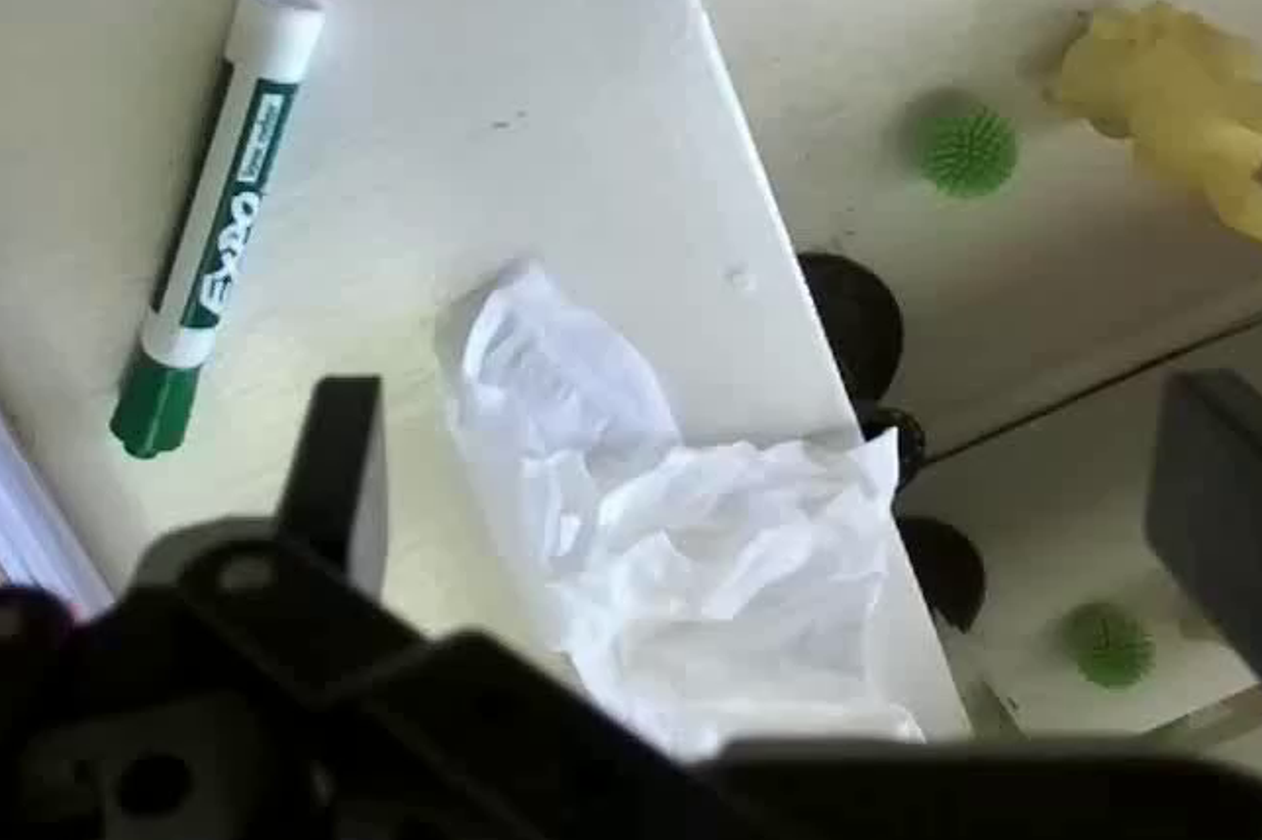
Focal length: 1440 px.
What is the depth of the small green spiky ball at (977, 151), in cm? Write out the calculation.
Real span ≈ 4.0 cm
Opposite edges: (918, 151), (1018, 151)
Apparent span = 1018 - 918 = 100 px
Depth = focal length · real span / apparent span = 1440 · 4.0 / 100 = 57.6 cm
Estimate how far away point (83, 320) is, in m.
0.380
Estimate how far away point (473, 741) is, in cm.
8.9
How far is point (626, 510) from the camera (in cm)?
39.3
